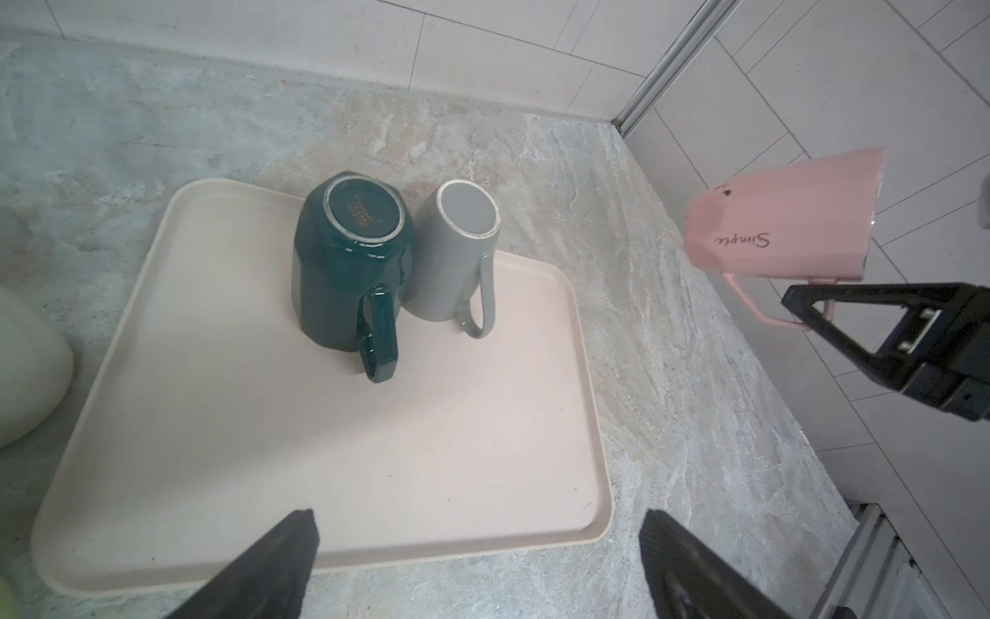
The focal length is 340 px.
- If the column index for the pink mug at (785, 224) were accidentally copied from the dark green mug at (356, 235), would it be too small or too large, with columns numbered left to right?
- Too small.
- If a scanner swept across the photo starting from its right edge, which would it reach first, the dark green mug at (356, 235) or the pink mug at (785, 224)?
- The pink mug.
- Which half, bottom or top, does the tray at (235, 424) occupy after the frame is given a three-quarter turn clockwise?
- Bottom.
